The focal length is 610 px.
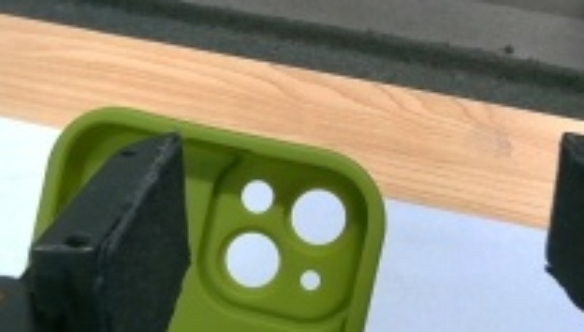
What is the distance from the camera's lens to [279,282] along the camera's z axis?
145mm

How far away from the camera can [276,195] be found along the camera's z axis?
145 mm

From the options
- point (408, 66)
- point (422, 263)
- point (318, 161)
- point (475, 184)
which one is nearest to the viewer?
point (318, 161)

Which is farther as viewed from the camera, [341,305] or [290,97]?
[290,97]

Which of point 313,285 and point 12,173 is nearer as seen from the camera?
point 313,285

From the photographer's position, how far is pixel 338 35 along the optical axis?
1375 mm

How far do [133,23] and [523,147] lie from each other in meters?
1.217

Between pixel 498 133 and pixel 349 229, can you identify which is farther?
pixel 498 133

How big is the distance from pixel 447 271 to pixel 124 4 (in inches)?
52.98

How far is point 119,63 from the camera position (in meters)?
0.349

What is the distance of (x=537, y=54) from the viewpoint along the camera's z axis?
1.345 metres

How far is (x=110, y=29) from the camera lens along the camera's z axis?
54.05 inches

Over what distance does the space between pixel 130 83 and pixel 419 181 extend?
0.166 meters

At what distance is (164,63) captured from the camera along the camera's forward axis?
350 mm

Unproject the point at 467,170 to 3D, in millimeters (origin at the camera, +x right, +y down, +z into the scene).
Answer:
(88, 2, 302)

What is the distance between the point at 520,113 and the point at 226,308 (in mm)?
240

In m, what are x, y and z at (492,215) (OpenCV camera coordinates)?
(0.095, 0.023, 0.285)

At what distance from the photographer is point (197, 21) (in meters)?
1.401

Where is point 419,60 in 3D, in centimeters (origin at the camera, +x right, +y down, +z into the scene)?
(28.2, -23.2, 132.3)

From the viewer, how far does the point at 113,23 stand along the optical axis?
54.45 inches

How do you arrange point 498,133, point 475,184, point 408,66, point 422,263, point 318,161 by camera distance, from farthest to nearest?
point 408,66 > point 498,133 > point 475,184 > point 422,263 > point 318,161

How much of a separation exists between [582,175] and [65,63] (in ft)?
1.036

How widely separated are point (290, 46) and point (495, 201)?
110.1 centimetres
